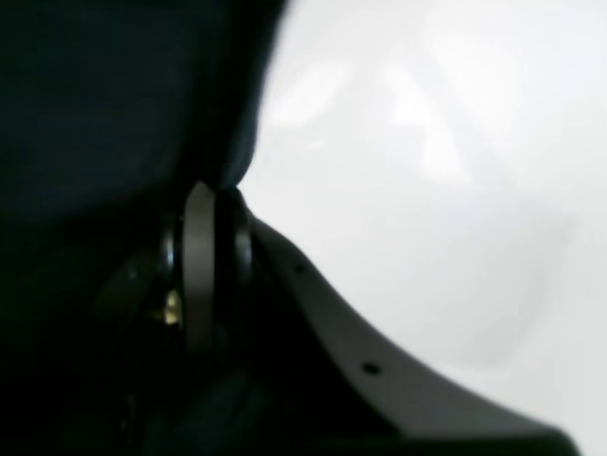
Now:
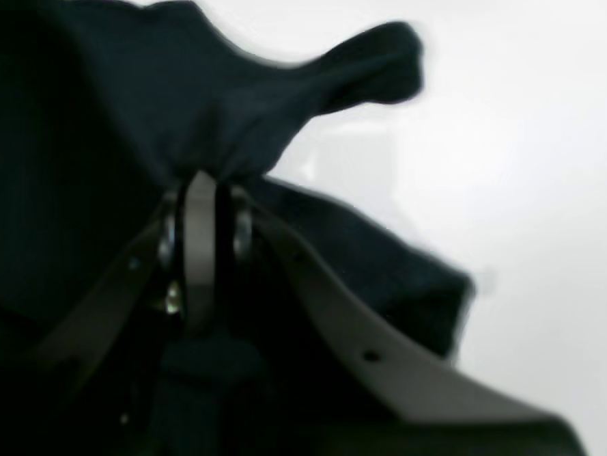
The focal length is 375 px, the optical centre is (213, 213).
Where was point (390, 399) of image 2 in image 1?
on the gripper
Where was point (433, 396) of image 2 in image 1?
on the gripper
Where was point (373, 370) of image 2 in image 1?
on the gripper
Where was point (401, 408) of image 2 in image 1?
on the gripper
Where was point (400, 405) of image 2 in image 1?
on the gripper
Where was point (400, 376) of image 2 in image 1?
on the gripper
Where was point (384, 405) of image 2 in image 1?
on the gripper
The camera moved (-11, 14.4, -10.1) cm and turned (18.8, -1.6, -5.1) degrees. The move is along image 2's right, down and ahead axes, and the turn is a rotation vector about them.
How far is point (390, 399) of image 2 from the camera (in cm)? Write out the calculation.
Same point in image 1: it moves with the camera, so can't triangulate
Estimated depth ≈ 4.8 cm
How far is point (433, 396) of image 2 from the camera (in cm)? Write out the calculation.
Same point in image 1: it moves with the camera, so can't triangulate
Estimated depth ≈ 4.9 cm
